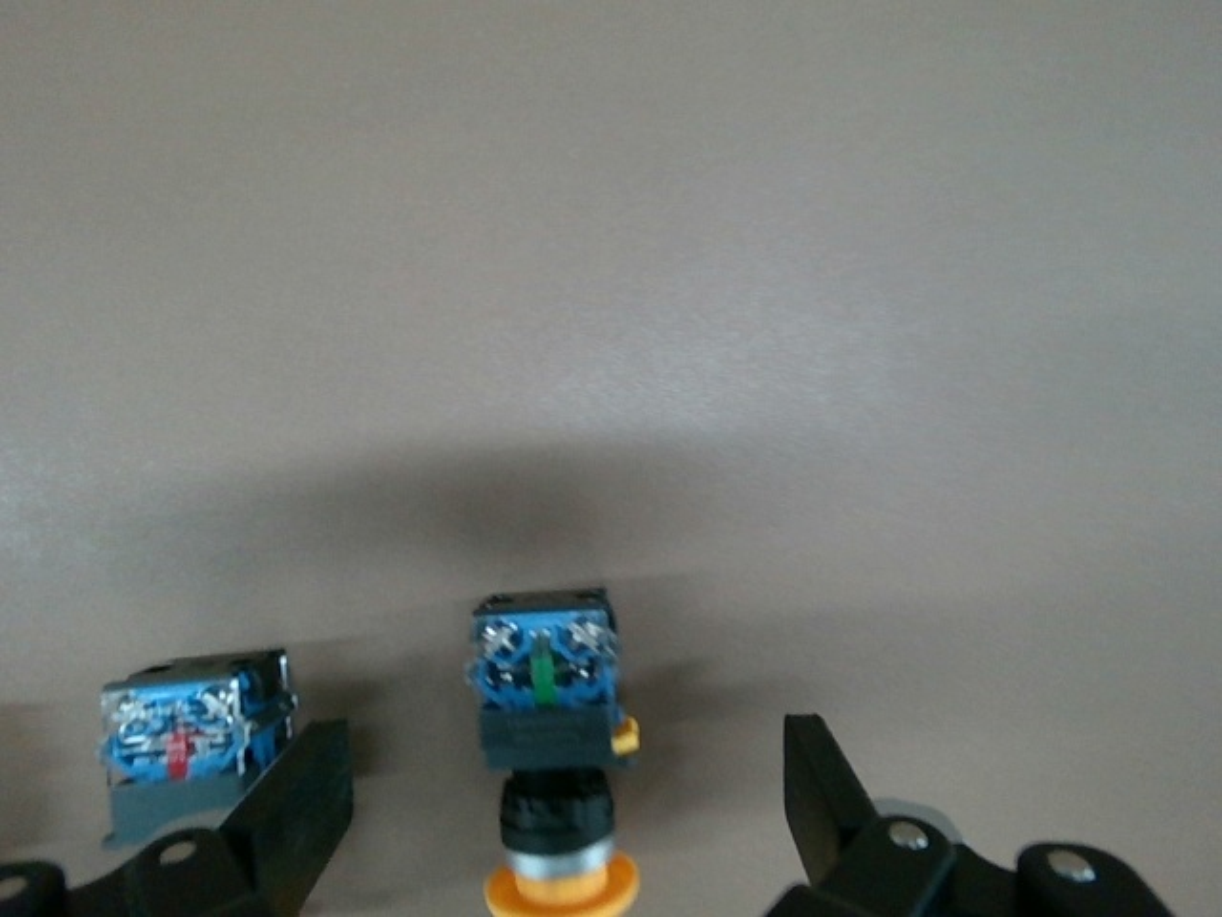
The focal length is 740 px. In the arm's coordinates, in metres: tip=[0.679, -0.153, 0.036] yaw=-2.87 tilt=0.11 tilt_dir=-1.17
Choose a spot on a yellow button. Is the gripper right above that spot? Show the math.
Yellow button: pixel (550, 755)
Spot straight below the gripper: (572, 703)
Gap right in the image: about -0.006 m
Gap up in the image: about -0.013 m
Image right, in the arm's axes = (cos(yaw), sin(yaw)) = (cos(-2.87), sin(-2.87)) = (-0.963, -0.268)
Image up, in the arm's axes = (-sin(yaw), cos(yaw)) = (0.268, -0.963)
Move = gap right * image right + gap up * image up = -0.006 * (-0.963, -0.268) + (-0.013) * (0.268, -0.963) = (0.002, 0.014) m
Goal = tip + move = (0.679, -0.153) + (0.002, 0.014) = (0.681, -0.139) m
Distance to move = sqrt(0.002^2 + 0.014^2) = 0.014 m
Lined up (within 0.02 m)? 0.014 < 0.02, so yes
